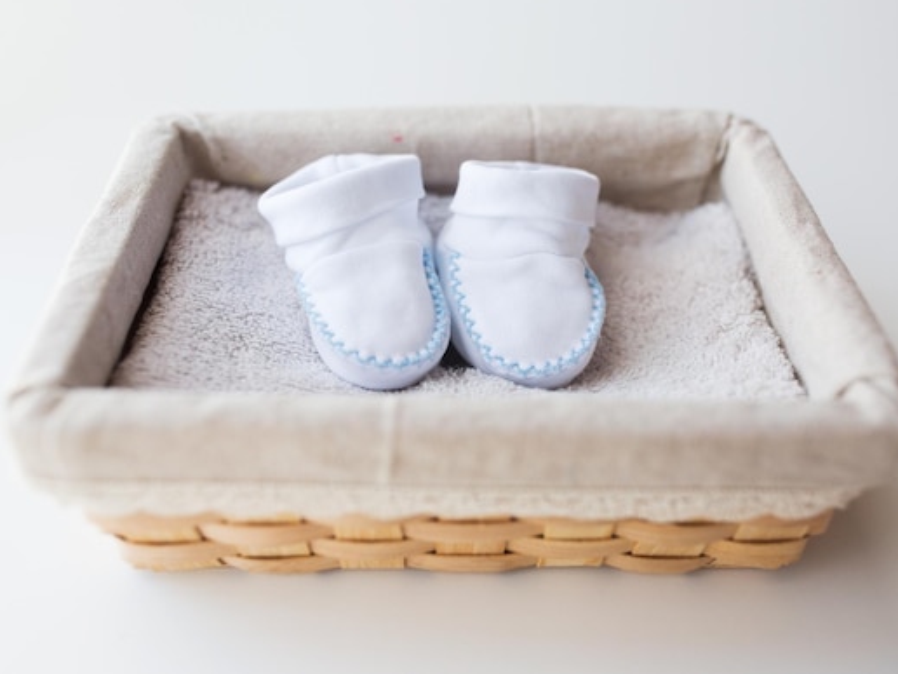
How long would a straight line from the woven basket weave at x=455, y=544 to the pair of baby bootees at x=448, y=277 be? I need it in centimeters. Approximately 11.8 centimeters.
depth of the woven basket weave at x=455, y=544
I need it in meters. Approximately 0.500 meters.
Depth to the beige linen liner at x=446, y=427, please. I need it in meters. Approximately 0.463 meters.
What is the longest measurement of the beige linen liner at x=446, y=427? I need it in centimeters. Approximately 26.0 centimeters.
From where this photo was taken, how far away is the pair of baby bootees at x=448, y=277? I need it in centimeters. Approximately 58.0 centimeters.
